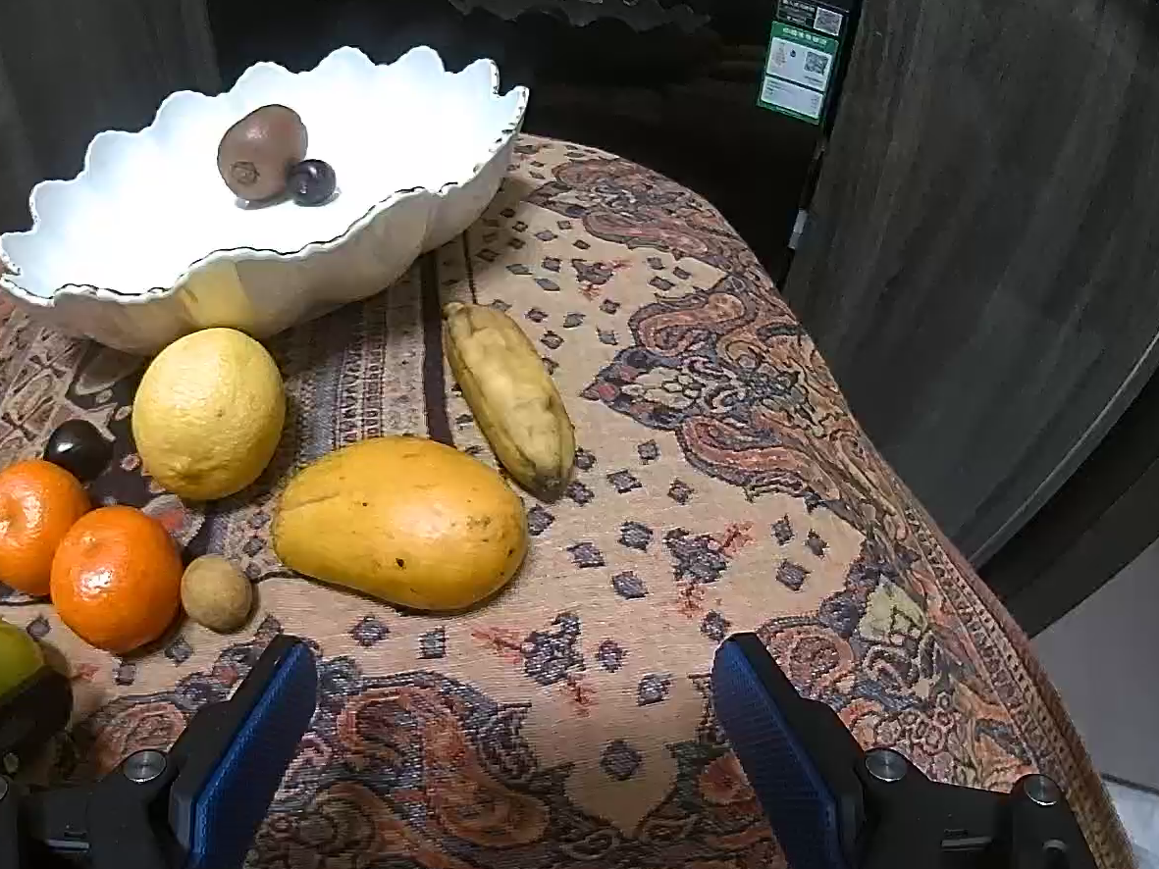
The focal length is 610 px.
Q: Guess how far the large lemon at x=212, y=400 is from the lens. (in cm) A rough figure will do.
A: 17 centimetres
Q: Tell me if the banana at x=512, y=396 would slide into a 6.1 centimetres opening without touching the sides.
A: Yes
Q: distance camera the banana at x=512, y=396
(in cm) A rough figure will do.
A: 19 centimetres
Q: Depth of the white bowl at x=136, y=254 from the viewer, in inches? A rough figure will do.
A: 11 inches
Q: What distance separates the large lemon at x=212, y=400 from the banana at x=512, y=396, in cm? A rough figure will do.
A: 9 centimetres
